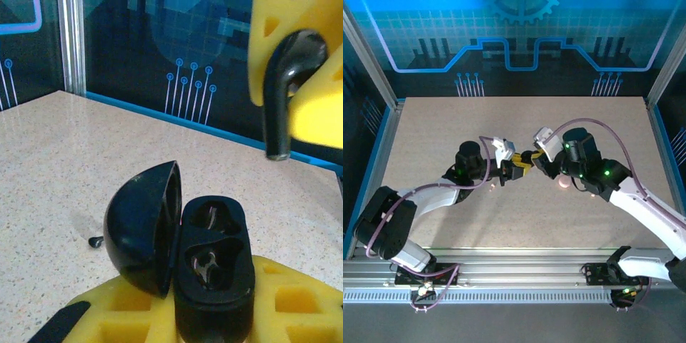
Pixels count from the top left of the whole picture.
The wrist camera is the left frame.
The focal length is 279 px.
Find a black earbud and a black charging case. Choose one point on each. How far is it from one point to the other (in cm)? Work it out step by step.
Black earbud: pixel (288, 80), depth ≈ 6.4 cm
Black charging case: pixel (214, 266), depth ≈ 7.3 cm
Gap across the image ≈ 4.9 cm
Depth gap = 7.3 − 6.4 = 0.9 cm
Total distance = √(gap across the image² + depth gap²) = √(4.9² + 0.9²) = 5.0 cm
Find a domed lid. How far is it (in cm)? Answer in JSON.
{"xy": [143, 227], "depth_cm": 6.1}
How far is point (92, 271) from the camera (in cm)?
31.0
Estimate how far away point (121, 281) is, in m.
0.070
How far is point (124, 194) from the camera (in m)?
0.070
